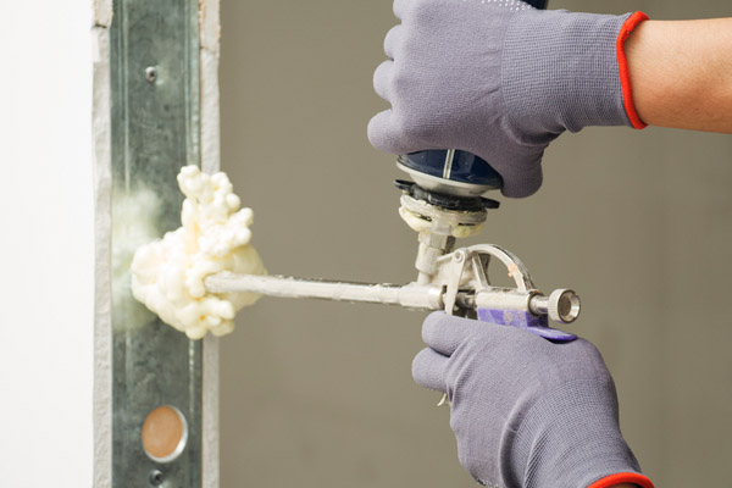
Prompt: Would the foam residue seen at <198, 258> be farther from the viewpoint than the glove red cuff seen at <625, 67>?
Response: Yes.

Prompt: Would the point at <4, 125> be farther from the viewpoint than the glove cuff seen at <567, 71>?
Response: Yes.

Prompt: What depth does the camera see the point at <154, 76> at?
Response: Approximately 96.7 cm.

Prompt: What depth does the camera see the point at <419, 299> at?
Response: Approximately 83.2 cm.

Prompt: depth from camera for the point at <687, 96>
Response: Approximately 72.4 cm.

